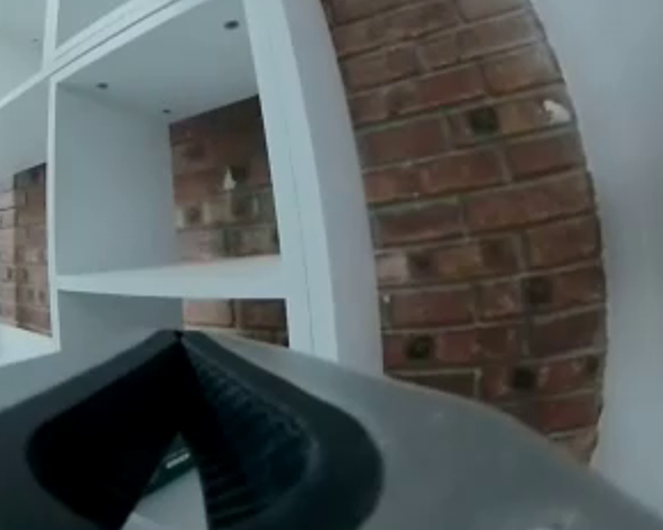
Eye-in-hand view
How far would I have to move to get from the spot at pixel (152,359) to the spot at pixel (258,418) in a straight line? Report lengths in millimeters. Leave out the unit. 34
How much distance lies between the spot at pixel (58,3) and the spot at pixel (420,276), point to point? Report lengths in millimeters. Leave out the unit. 633
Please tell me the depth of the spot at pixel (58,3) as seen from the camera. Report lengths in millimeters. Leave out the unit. 254
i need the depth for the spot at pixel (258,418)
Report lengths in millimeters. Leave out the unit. 82
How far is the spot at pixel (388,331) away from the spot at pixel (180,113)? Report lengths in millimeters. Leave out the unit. 459
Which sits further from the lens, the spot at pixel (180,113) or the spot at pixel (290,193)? spot at pixel (180,113)
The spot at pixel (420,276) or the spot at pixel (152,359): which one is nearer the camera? spot at pixel (152,359)
